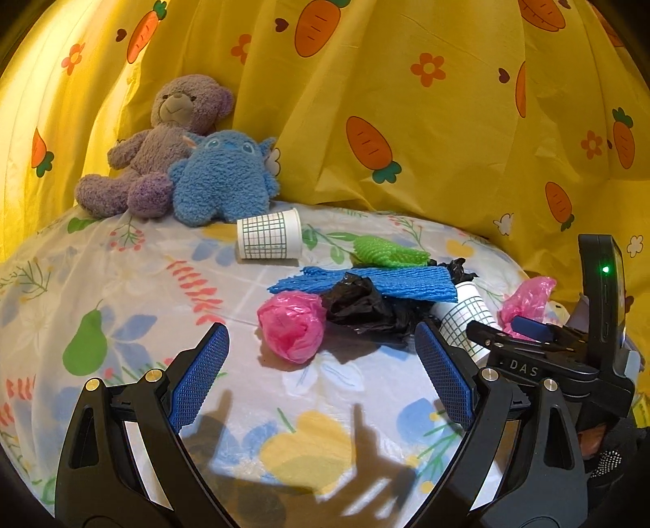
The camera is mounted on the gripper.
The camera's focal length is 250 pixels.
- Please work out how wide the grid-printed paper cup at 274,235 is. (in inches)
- 2.2 in
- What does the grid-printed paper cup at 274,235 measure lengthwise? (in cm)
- 7.8 cm
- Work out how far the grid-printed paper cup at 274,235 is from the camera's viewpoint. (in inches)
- 11.4 in
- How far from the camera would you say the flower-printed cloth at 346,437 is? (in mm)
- 140 mm
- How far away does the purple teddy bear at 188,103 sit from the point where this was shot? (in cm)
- 37.7 cm
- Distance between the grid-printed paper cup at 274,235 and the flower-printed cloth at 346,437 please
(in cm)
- 22.7 cm
